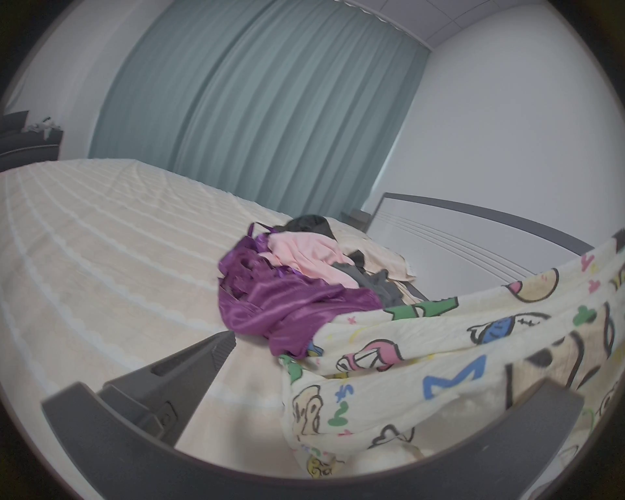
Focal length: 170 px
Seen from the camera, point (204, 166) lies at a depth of 120.2 cm.
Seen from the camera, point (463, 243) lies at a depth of 52.0 cm.
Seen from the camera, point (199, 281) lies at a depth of 23.4 cm.
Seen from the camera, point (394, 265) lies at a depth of 70.7 cm.
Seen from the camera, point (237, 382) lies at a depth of 13.1 cm.
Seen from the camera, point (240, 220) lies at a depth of 60.1 cm.
